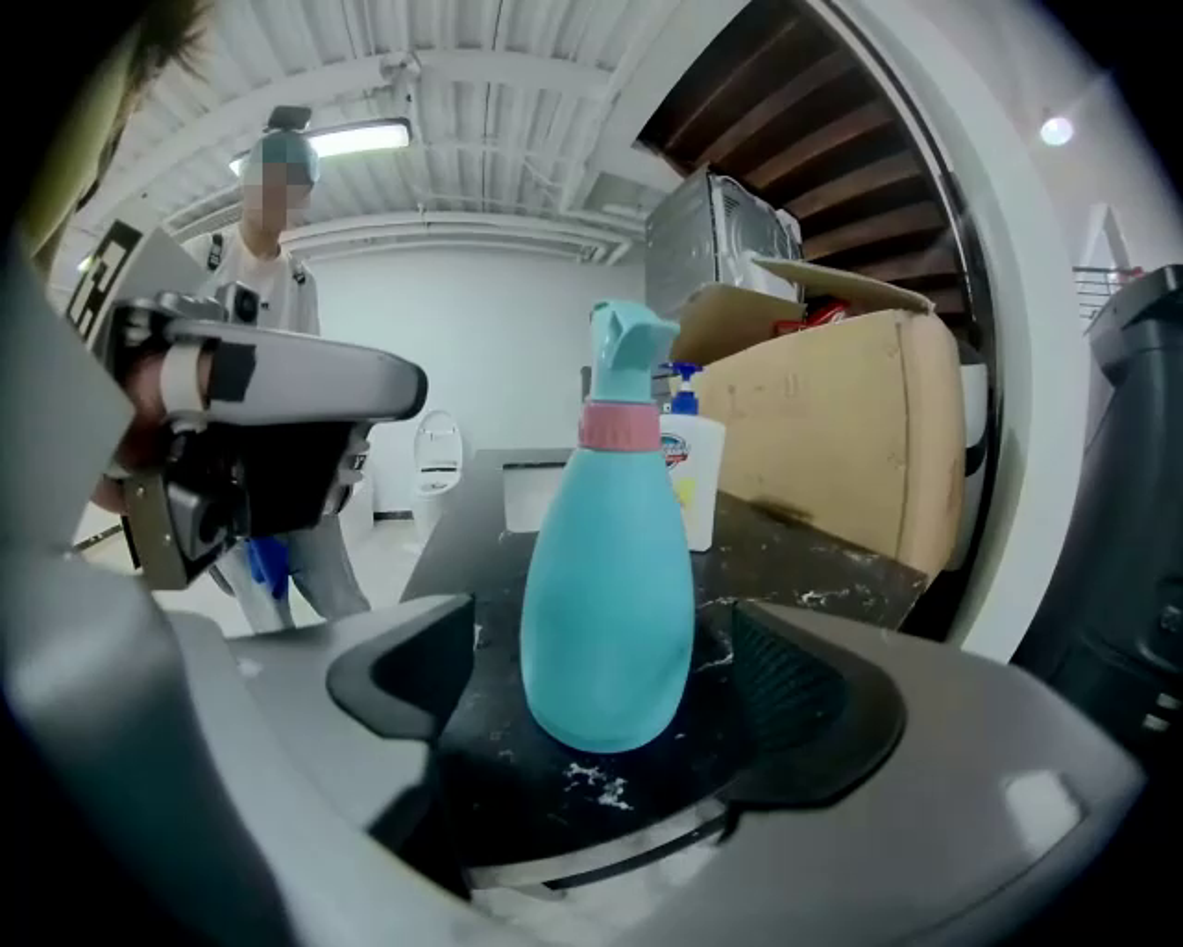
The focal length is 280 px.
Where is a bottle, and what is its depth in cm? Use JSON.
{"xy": [610, 587], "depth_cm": 9.0}
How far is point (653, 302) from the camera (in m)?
1.147
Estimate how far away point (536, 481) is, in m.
0.614
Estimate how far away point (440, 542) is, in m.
0.281
